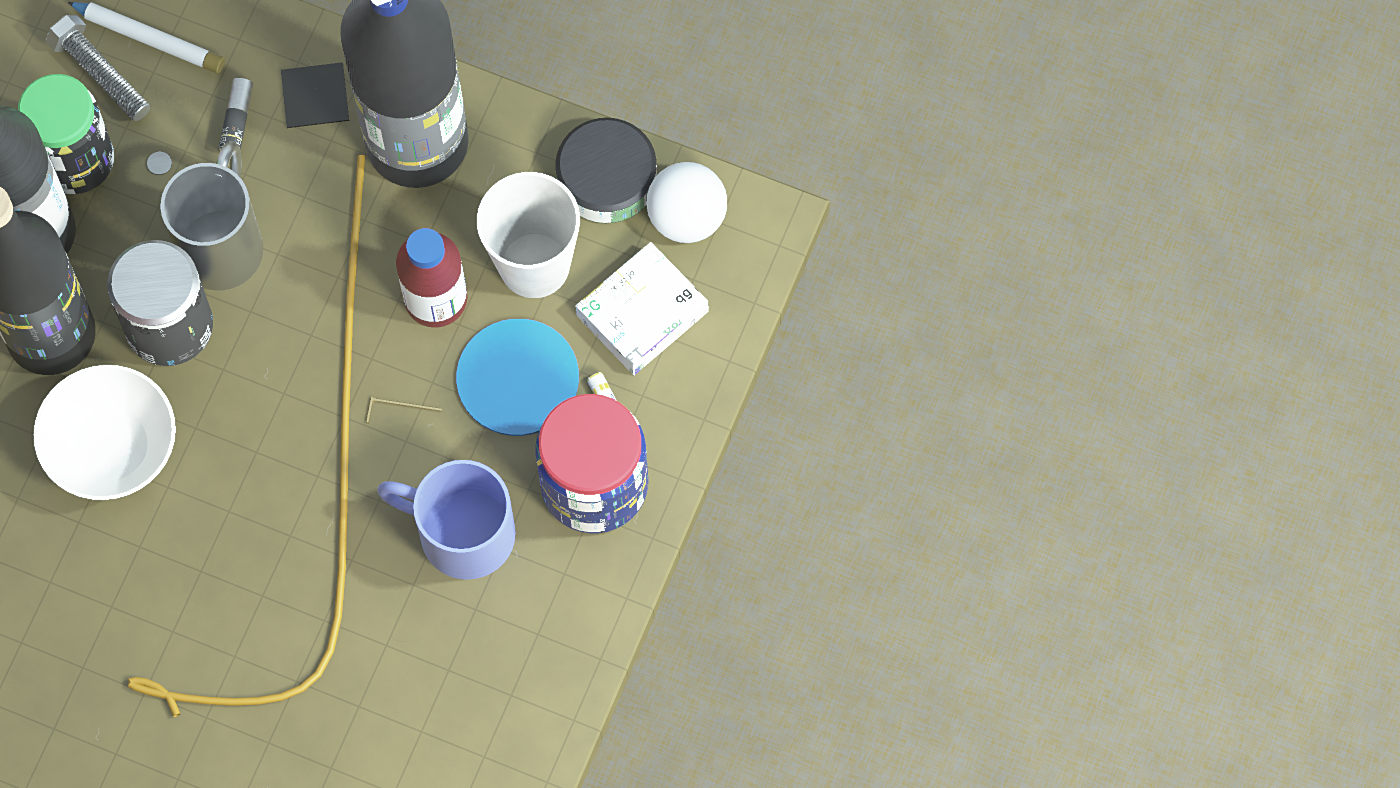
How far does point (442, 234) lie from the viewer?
354.3cm

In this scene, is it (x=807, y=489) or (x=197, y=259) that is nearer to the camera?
(x=197, y=259)

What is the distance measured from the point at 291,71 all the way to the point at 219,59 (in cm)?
6.2

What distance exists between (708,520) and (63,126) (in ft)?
3.060

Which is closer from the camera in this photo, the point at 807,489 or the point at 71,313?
the point at 71,313

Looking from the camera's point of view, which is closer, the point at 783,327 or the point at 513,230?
the point at 513,230

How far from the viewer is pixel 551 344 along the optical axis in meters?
3.599

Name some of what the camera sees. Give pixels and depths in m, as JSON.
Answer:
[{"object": "battery", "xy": [236, 112], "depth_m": 3.653}, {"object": "mug", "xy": [214, 220], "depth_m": 3.638}]

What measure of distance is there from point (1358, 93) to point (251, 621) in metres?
1.415

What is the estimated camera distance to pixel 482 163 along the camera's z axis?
365.6 cm

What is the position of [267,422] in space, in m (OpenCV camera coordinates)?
(-0.359, 0.024, 3.585)

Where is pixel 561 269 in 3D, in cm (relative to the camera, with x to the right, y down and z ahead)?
(-11.4, -10.3, 355.9)

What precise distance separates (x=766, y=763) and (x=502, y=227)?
780 mm

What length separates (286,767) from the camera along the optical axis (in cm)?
349.1

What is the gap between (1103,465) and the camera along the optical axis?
4243 mm

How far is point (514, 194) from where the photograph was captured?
3.562 m

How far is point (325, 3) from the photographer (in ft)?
14.467

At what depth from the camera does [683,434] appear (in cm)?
357.7
